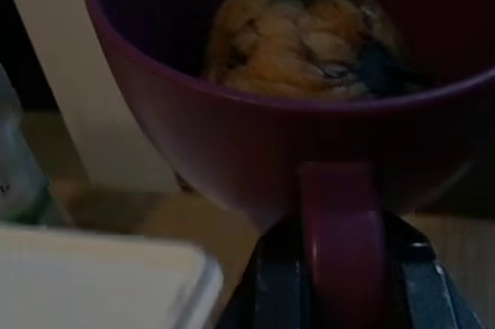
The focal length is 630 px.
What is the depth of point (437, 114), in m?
0.096
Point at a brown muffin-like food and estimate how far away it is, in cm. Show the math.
Pixel: (308, 34)
Opposite edges: (214, 23), (392, 23)
Apparent size = 392 − 214 = 178 px
Real size ≈ 4.6 cm
Distance from the camera = focal length × real size / apparent size = 630 × 4.6 / 178 = 16.3 cm
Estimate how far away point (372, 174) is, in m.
0.100
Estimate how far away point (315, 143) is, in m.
0.097
